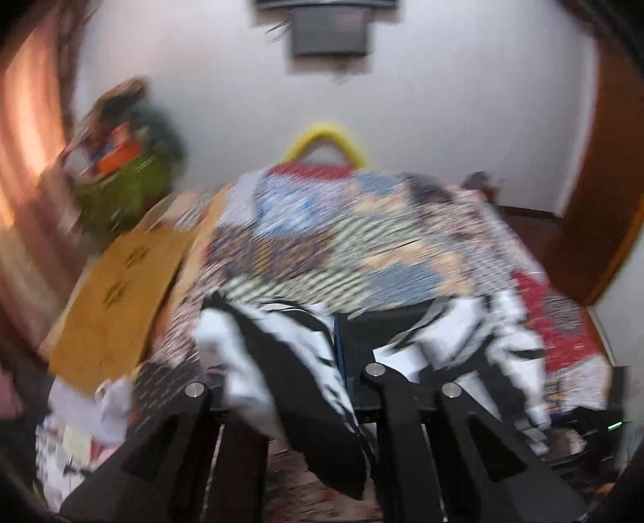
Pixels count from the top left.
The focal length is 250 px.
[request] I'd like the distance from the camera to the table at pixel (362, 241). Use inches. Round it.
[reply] about 20 in
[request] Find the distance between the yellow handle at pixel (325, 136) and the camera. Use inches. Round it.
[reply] about 49 in
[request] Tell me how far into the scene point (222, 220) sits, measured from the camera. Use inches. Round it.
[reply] about 22 in
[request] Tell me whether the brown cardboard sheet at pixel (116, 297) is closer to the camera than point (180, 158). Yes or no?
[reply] yes
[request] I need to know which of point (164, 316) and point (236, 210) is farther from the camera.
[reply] point (236, 210)
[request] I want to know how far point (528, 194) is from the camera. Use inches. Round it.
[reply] about 57 in
